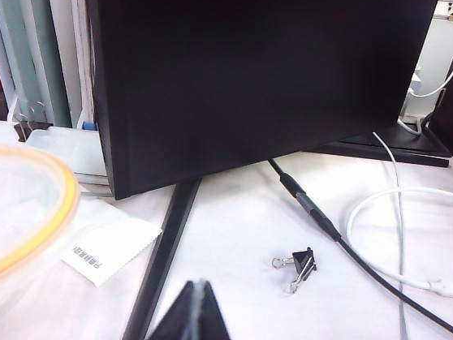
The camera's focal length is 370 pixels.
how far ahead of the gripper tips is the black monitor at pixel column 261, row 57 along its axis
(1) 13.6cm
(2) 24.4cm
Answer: (2) 24.4cm
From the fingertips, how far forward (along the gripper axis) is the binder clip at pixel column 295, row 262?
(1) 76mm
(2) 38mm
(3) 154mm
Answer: (3) 154mm
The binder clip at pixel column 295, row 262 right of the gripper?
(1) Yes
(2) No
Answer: (1) Yes
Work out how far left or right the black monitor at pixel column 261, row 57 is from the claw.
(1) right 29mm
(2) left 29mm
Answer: (1) right 29mm
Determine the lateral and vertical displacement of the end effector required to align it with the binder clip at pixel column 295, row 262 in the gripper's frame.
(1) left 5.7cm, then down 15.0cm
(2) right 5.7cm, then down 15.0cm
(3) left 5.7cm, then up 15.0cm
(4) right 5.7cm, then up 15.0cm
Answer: (2) right 5.7cm, then down 15.0cm
